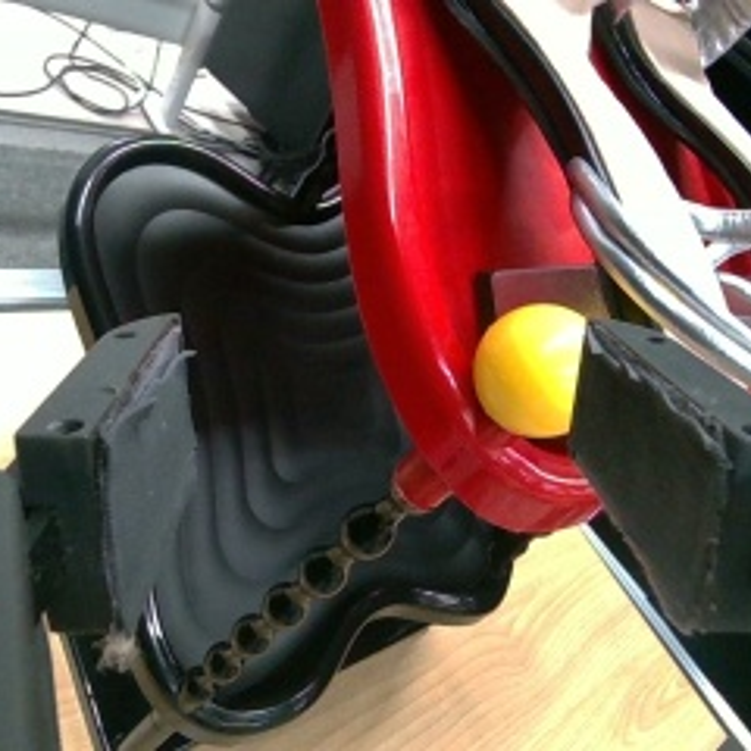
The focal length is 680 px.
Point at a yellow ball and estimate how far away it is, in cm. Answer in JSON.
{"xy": [527, 355], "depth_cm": 15.6}
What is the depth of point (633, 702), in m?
0.598
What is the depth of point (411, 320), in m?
0.171
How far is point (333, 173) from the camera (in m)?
0.427
